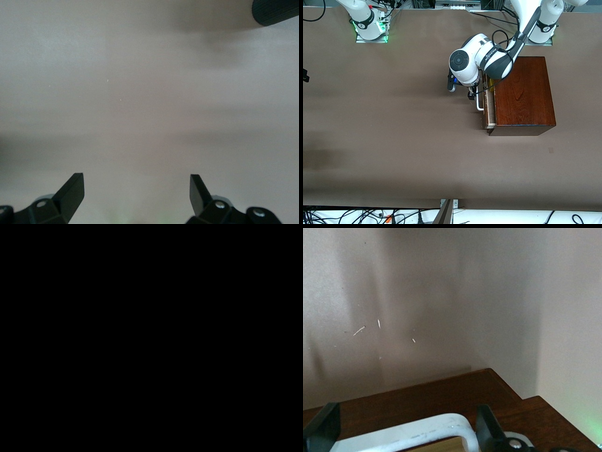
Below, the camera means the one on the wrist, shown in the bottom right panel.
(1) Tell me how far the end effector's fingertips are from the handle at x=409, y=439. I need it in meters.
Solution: ~0.031 m.
